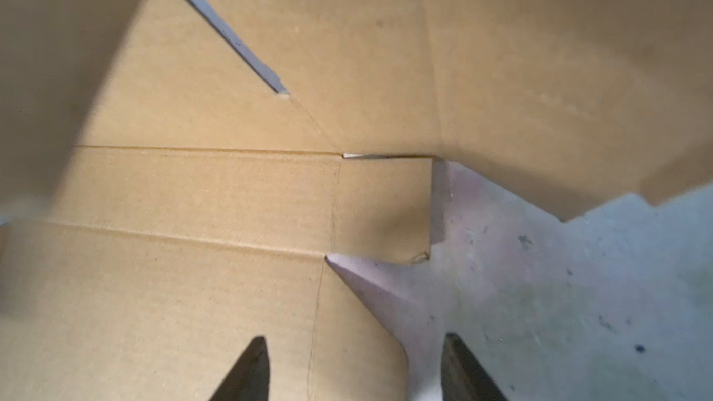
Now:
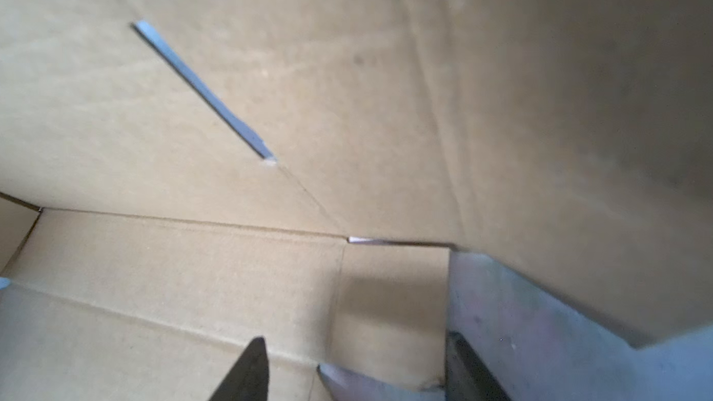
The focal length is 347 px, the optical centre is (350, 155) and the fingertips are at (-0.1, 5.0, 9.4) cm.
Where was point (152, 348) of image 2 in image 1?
[176, 258]
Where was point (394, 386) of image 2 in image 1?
[390, 262]
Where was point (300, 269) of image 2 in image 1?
[302, 183]
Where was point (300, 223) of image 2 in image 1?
[300, 145]
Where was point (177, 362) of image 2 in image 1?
[201, 266]
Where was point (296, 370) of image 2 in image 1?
[307, 261]
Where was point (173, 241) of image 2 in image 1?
[177, 168]
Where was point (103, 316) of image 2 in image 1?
[122, 237]
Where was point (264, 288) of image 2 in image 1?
[272, 201]
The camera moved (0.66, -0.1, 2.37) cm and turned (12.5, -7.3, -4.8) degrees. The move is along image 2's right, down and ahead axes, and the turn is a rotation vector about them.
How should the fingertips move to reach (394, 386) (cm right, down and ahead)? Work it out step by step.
Same point in image 1: (390, 262)
Lens distortion: small, but non-square pixels can throw off triangulation
Depth by eye: about 10.0 cm
Right of the camera: about 1.3 cm
Down from the camera: about 6.2 cm
Offset = (right, down, depth) - fingertips = (1.3, 6.2, 10.0) - (-0.1, 5.0, 9.4) = (1.4, 1.2, 0.6) cm
If I closed now, would that point be between the fingertips? maybe
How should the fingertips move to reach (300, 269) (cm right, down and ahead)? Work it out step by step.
Same point in image 1: (302, 183)
Lens distortion: small, but non-square pixels can throw off triangulation
Depth by eye: about 12.5 cm
Right of the camera: about -1.8 cm
Down from the camera: about 3.8 cm
Offset = (right, down, depth) - fingertips = (-1.8, 3.8, 12.5) - (-0.1, 5.0, 9.4) = (-1.7, -1.2, 3.1) cm
If I closed now, would that point be between the fingertips? no
